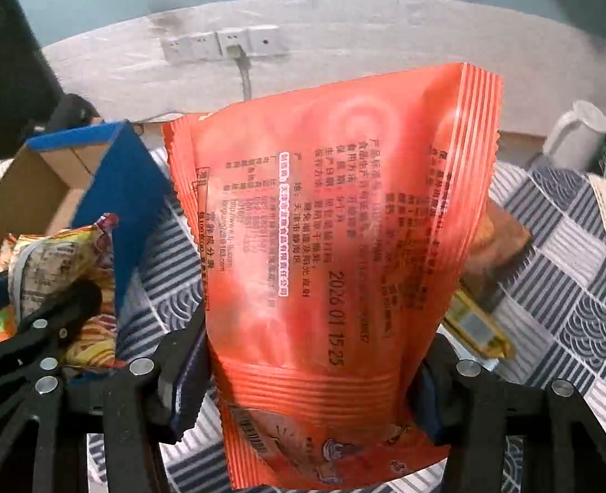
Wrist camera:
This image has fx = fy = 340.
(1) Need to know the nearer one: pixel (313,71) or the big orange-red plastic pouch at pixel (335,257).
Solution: The big orange-red plastic pouch at pixel (335,257)
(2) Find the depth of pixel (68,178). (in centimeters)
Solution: 42.2 centimetres
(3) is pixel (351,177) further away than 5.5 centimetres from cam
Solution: Yes
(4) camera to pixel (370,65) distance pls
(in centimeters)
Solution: 75.9 centimetres
